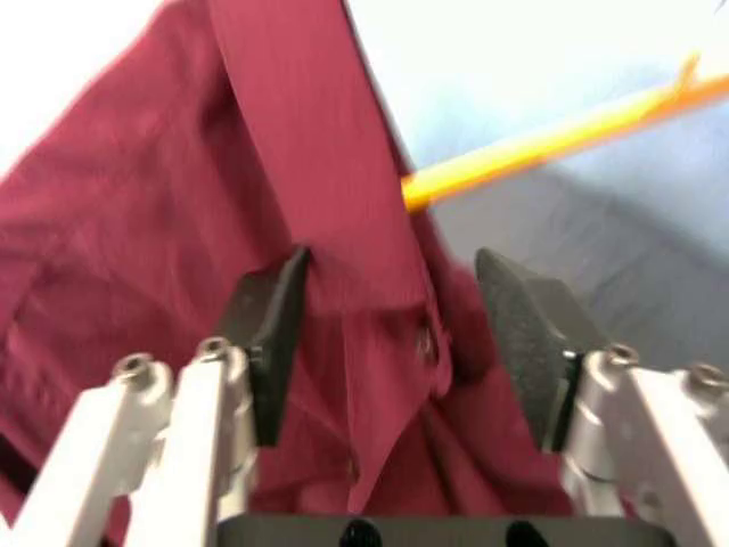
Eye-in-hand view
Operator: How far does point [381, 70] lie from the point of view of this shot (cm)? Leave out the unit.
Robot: 60.0
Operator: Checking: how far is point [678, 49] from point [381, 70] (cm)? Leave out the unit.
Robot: 37.7
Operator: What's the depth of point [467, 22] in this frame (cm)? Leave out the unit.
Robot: 63.0
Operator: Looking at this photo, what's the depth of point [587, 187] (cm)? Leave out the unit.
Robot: 58.9
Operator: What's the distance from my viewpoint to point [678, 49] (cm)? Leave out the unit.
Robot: 41.1
